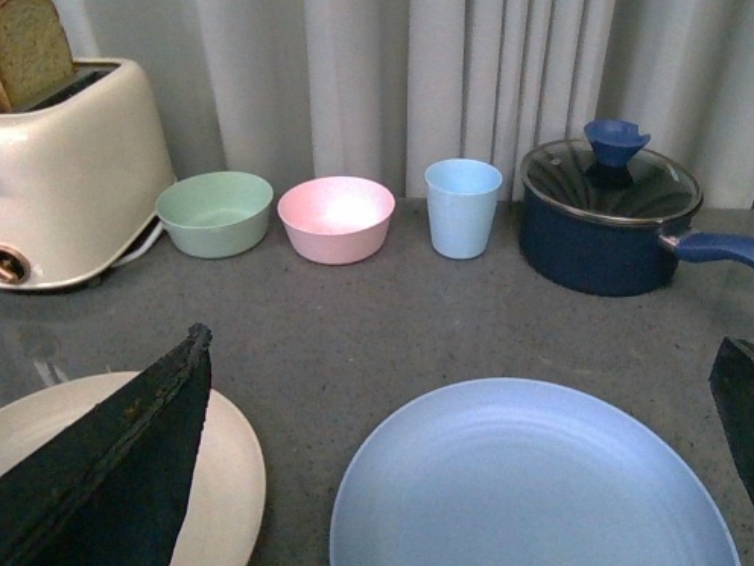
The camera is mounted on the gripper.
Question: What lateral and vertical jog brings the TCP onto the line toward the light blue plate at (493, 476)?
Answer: Go 46 millimetres to the right and 267 millimetres down.

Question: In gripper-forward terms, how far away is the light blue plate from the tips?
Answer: Approximately 176 millimetres.

